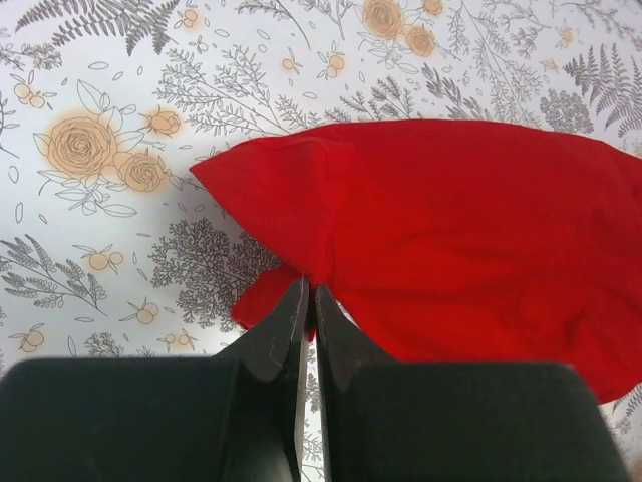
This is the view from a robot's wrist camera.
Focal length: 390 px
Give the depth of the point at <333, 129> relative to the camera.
about 31 centimetres
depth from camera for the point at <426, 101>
about 35 centimetres
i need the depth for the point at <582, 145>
about 37 centimetres
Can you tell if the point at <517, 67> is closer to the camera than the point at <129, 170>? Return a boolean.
false
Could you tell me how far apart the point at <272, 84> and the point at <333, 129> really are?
about 6 centimetres
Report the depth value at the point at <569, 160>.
about 36 centimetres
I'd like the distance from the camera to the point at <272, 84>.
about 30 centimetres
